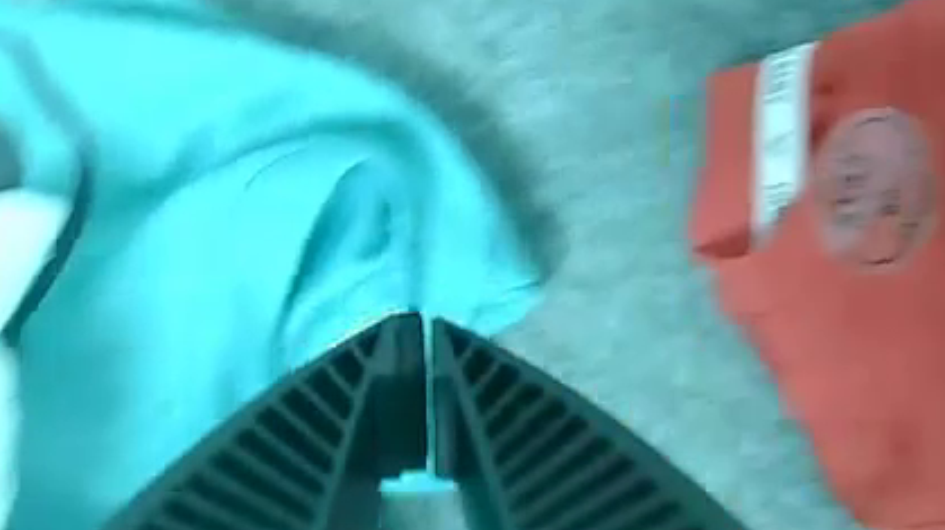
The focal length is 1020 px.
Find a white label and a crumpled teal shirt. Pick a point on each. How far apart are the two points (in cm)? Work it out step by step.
White label: at (785, 140), depth ≈ 23.9 cm
Crumpled teal shirt: at (197, 237), depth ≈ 23.9 cm
Offset in the image plane ≈ 14.0 cm
Depth offset = 23.9 - 23.9 = 0.0 cm
Total distance = √(offset in the image plane² + depth offset²) = √(14.0² + 0.0²) = 14.0 cm
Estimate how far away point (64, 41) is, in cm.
26.3
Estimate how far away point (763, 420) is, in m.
0.254
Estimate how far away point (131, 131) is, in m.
0.256
